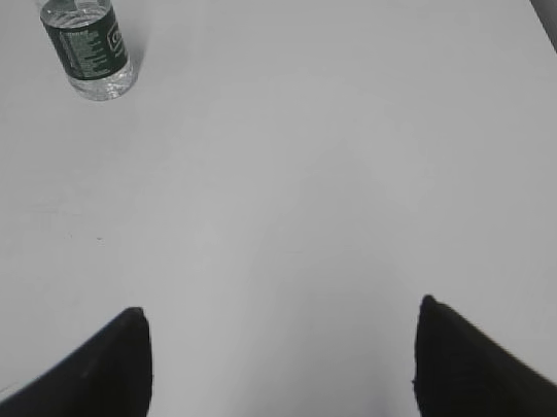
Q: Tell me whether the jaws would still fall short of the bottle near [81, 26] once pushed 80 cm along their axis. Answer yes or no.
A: No
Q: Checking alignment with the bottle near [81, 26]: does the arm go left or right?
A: Left
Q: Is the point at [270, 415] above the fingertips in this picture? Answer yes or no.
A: No
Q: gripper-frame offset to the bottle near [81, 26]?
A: 16.2 cm to the left, 5.1 cm up, 36.6 cm forward
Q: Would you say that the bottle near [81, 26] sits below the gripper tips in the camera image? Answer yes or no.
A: No
